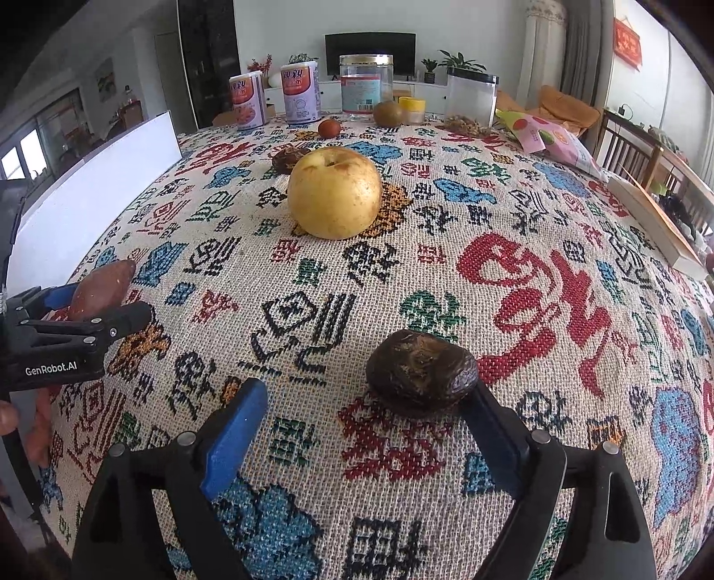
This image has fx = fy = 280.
If you measured from the camera, how much farther would the spot at pixel 168,184 be than the spot at pixel 404,225? Tell me briefly.
The gap is 9.7 cm.

Which of the spot at pixel 260,329 or the spot at pixel 485,446 is the shorter distance from the camera? Tell me briefly.
I'd say the spot at pixel 485,446.

Relative to the camera, is the spot at pixel 145,375 nearer than the spot at pixel 160,238? Answer yes or no.
Yes.

what depth is the spot at pixel 411,83 at
Tell me briefly.
Estimated at 188.7 cm.

What is the true 3D distance from the spot at pixel 485,446 to the spot at pixel 145,375? Tell me briefly.
It comes to 17.0 cm.

